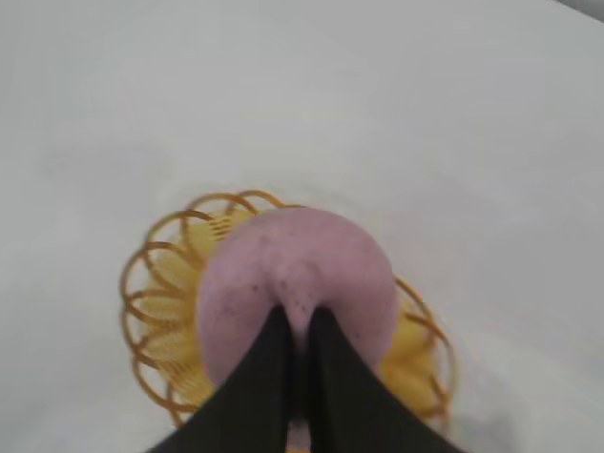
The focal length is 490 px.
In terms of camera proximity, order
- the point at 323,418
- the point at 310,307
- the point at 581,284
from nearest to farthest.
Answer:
1. the point at 323,418
2. the point at 310,307
3. the point at 581,284

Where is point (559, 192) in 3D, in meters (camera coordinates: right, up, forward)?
(0.144, 0.019, 0.275)

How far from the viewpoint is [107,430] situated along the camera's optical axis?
26.7cm

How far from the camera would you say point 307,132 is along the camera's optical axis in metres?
0.31

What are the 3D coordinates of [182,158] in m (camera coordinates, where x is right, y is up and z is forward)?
(-0.076, 0.043, 0.311)

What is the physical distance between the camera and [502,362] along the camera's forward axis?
0.25m

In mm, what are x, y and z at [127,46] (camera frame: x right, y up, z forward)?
(-122, 126, 343)

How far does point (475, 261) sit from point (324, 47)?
170 millimetres

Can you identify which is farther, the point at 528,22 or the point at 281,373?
the point at 528,22

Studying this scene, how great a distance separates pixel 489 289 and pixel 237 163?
0.539 ft

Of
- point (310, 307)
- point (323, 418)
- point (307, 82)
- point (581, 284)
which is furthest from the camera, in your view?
point (307, 82)

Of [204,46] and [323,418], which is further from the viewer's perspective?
[204,46]

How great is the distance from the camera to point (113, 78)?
33.6 centimetres

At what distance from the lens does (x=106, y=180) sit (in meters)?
0.31

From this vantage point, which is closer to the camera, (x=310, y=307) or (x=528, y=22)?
(x=310, y=307)

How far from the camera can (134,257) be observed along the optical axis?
28.8 centimetres

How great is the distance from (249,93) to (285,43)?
0.145 feet

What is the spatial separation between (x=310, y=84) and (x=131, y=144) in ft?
0.40

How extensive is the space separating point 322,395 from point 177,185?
0.24 metres

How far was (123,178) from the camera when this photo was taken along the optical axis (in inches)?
12.27

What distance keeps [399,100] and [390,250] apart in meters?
0.10

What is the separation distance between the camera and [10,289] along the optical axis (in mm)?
298

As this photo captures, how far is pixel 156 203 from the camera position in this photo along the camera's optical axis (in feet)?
1.00
